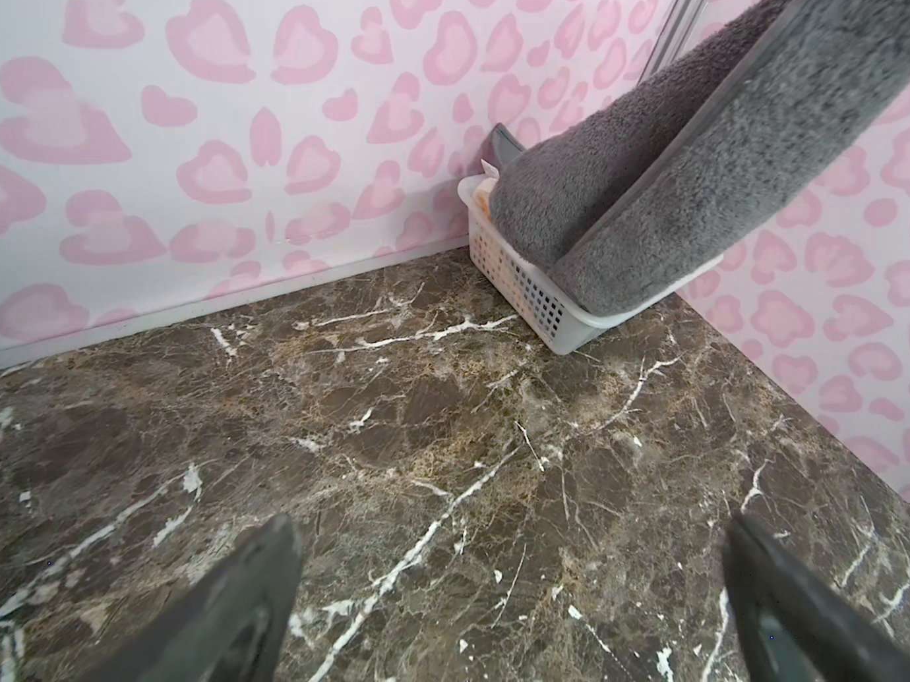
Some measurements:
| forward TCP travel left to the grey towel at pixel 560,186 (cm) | 31.5 |
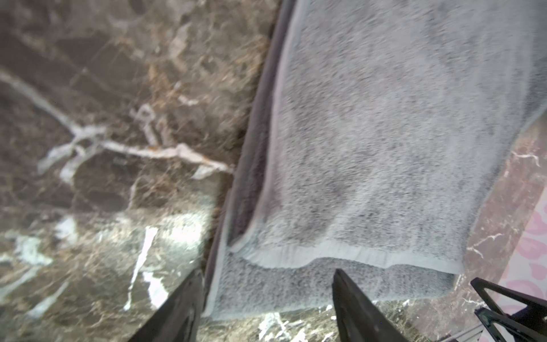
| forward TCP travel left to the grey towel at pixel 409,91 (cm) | 11.4 |
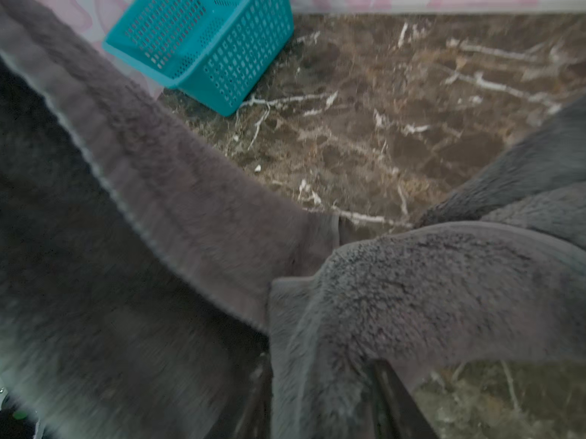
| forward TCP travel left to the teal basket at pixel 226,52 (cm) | 36.5 |
